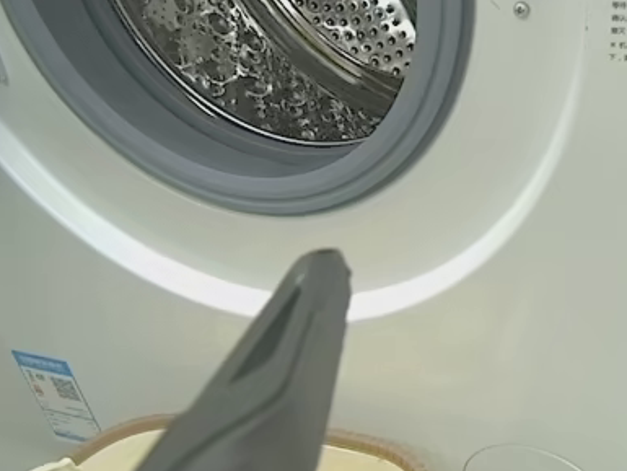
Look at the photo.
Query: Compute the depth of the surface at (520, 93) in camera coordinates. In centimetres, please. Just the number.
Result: 42.1
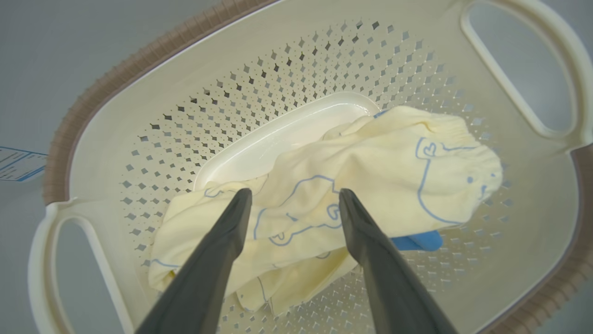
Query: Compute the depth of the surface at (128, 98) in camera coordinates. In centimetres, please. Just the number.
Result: 15.0
